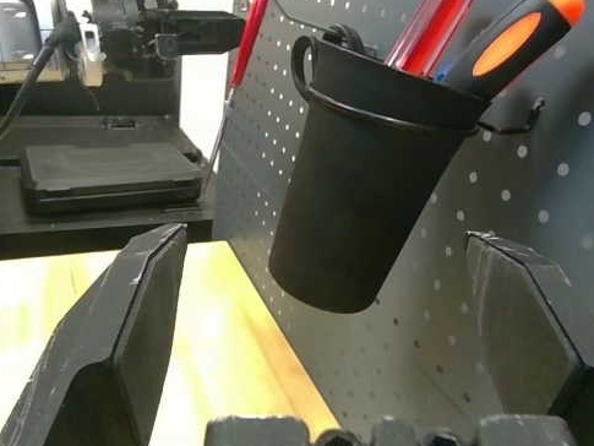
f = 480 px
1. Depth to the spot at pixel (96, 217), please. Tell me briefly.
The estimated depth of the spot at pixel (96, 217) from the camera is 0.884 m.
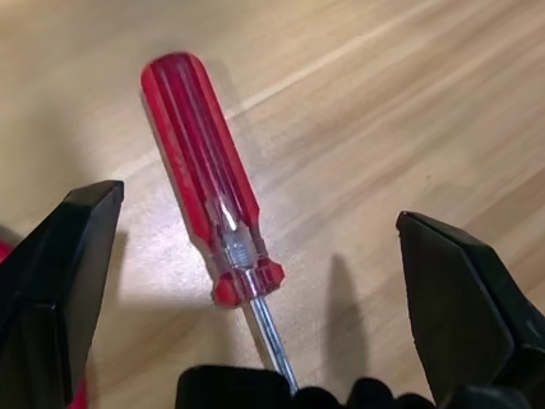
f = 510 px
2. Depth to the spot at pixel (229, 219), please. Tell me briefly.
The estimated depth of the spot at pixel (229, 219) from the camera is 0.158 m.
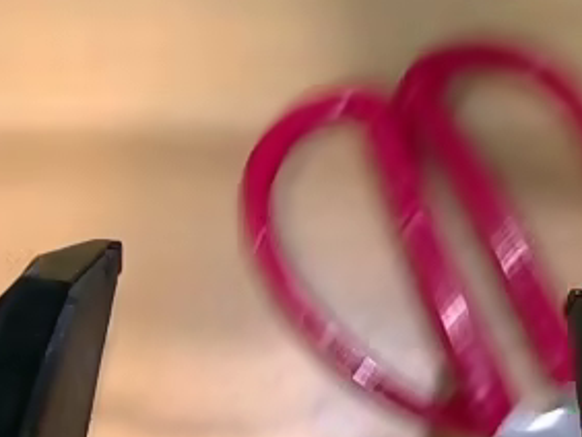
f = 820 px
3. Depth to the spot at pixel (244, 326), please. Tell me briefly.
The estimated depth of the spot at pixel (244, 326) from the camera is 0.171 m.
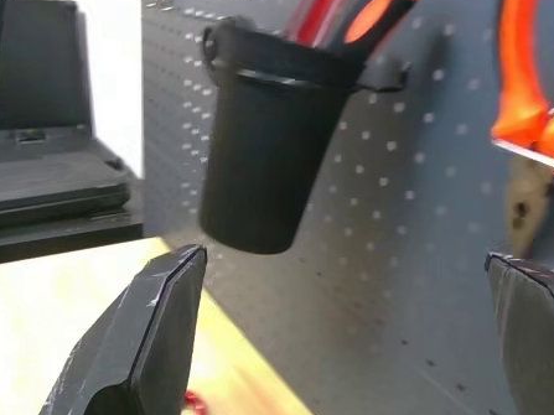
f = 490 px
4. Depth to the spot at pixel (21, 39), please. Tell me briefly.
The estimated depth of the spot at pixel (21, 39) from the camera is 1.316 m.
